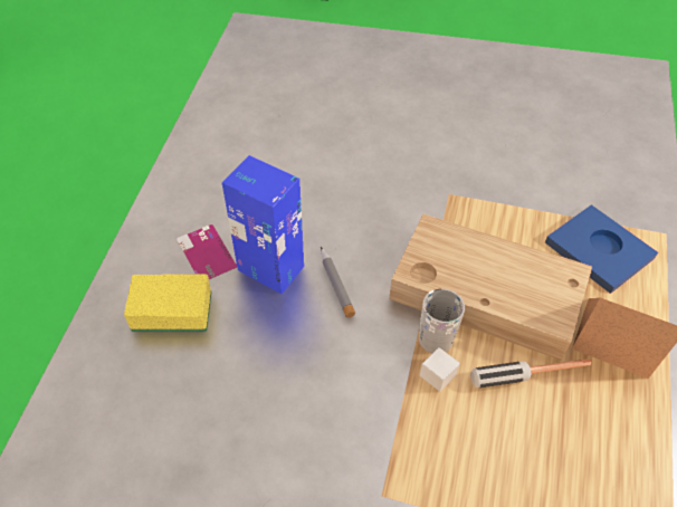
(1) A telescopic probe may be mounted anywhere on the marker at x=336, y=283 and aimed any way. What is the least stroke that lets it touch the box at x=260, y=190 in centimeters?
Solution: 2.3
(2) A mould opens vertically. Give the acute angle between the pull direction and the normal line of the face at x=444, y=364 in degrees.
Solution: 0
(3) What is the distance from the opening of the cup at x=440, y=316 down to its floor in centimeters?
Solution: 6.5
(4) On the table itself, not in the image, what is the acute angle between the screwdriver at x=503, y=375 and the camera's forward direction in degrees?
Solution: 79
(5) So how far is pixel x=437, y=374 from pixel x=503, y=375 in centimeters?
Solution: 7.5
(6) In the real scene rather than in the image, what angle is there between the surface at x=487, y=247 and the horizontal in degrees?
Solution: 0
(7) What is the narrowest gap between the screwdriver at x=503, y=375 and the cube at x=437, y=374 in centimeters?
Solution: 1.5
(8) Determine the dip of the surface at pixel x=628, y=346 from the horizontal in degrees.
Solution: 90
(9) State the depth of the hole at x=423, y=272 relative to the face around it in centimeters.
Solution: 1.2
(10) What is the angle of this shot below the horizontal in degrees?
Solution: 52
